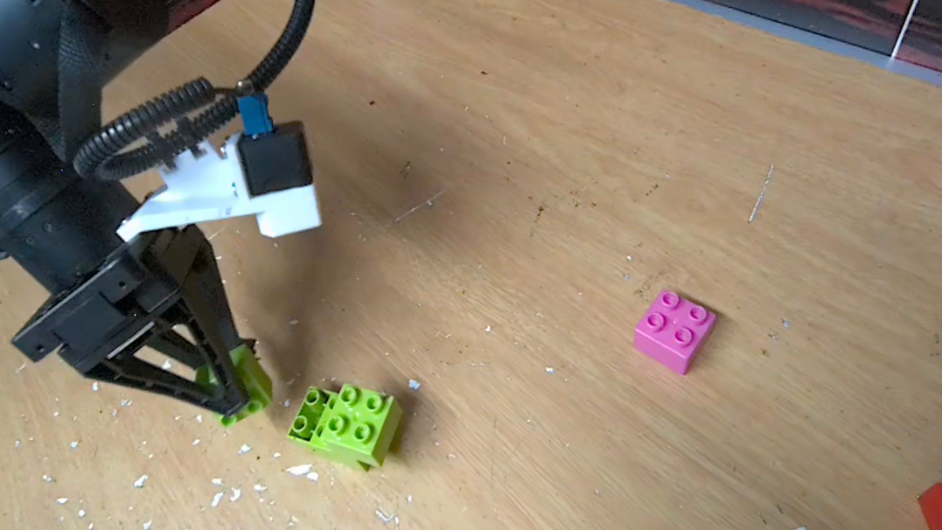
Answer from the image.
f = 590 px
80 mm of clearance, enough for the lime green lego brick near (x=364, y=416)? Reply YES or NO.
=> YES
